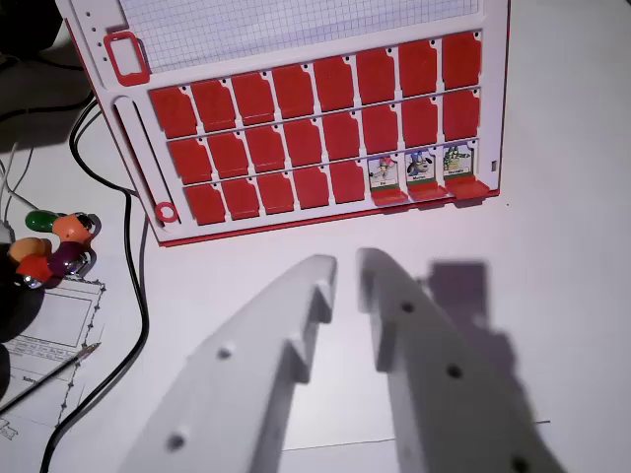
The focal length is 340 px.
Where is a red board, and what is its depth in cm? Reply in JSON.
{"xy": [296, 222], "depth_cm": 30.8}
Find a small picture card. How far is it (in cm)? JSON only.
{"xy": [383, 172], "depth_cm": 28.8}
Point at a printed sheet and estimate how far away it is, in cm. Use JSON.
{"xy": [49, 325], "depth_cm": 30.7}
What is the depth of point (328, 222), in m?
0.31
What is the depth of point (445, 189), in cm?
29.1
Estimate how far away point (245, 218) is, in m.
0.30
